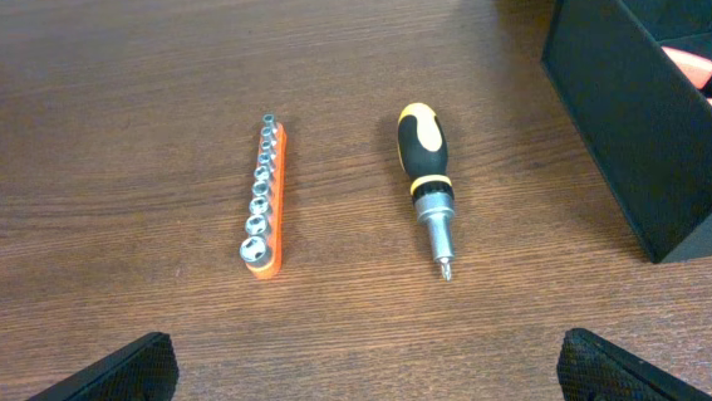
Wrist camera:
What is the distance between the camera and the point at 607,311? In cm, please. 20.0 cm
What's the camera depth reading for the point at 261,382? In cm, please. 20.7 cm
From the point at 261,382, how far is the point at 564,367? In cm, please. 15.9 cm
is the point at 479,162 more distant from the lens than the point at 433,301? yes
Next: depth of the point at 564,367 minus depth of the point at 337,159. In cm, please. -19.5 cm
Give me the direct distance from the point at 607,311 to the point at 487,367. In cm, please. 6.8 cm
